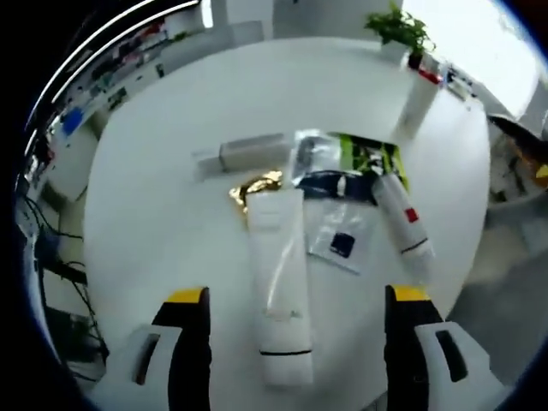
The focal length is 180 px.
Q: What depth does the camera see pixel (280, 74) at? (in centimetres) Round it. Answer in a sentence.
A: The picture puts pixel (280, 74) at a depth of 37 cm.
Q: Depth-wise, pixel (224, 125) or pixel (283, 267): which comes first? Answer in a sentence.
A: Checking pixel (224, 125) against pixel (283, 267), the one with less depth is pixel (283, 267).
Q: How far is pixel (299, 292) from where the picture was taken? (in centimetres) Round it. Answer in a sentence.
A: The depth of pixel (299, 292) is 13 cm.
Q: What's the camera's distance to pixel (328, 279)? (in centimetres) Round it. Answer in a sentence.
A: Pixel (328, 279) lies at roughly 16 cm from the camera.
